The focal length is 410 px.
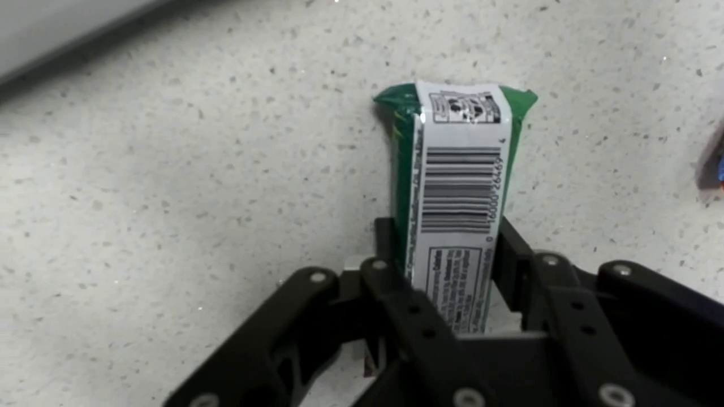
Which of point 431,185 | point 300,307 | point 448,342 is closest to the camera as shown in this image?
point 448,342

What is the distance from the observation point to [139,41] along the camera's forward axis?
5.49 inches

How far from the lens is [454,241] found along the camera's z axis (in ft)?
0.478

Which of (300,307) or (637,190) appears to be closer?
(300,307)

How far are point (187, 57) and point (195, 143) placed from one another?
0.030 metres

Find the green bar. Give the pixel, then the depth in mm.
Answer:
(457, 206), 140 mm

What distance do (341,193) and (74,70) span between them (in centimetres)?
10.2

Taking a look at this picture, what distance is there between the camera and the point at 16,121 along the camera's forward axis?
0.484 ft

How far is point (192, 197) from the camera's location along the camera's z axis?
0.162 meters

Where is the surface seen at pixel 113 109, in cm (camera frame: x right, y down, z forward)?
(-9.0, -3.2, 14.8)

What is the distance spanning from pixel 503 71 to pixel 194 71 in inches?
4.32

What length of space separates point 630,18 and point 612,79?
0.020 meters

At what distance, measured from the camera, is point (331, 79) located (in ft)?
0.483

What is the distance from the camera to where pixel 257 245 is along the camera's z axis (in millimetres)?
172

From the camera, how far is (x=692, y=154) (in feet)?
0.541

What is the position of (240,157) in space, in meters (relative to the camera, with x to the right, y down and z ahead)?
(-0.048, -0.016, 0.157)

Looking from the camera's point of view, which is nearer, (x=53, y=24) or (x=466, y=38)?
(x=53, y=24)

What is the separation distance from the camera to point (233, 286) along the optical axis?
179 mm
